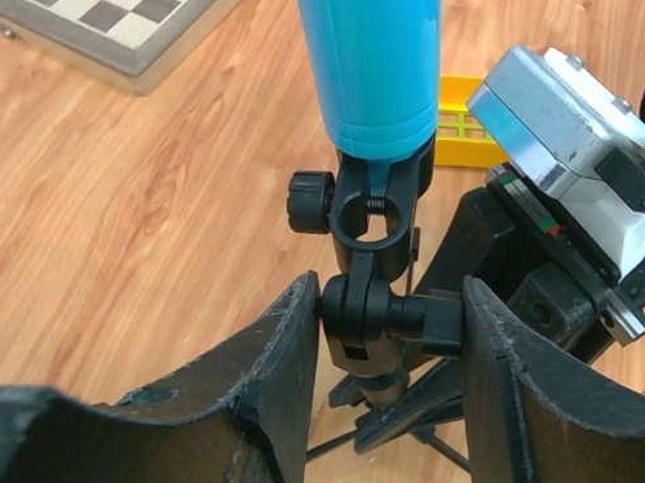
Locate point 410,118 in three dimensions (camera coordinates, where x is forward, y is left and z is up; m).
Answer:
(0.137, -0.022, 0.031)

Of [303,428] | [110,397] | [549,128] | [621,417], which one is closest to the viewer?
[621,417]

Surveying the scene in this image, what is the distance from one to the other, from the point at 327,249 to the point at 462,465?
166 millimetres

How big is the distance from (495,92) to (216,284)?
10.95 inches

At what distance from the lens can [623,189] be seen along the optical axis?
0.450 ft

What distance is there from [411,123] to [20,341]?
342 mm

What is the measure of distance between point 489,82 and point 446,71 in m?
0.33

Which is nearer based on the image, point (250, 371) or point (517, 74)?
point (250, 371)

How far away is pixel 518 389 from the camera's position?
3.11 inches

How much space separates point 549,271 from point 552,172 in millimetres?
49

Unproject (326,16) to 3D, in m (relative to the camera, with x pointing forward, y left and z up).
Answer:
(0.118, -0.001, 0.048)

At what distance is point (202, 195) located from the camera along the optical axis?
42.8 cm

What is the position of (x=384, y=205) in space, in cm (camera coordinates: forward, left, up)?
(14.6, -1.7, 0.9)

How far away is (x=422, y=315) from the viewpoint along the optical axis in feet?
0.45

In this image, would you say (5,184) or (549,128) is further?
(5,184)

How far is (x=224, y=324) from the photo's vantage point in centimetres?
38.0

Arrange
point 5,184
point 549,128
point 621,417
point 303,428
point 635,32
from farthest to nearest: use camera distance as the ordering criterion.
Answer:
1. point 635,32
2. point 5,184
3. point 549,128
4. point 303,428
5. point 621,417

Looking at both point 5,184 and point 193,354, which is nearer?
point 193,354

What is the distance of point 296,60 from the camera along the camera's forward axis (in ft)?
1.59

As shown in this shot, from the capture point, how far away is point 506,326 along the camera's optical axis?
0.10m

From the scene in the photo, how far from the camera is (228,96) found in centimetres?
47.2

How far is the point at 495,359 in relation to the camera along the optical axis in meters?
0.09

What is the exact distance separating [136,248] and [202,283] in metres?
0.06
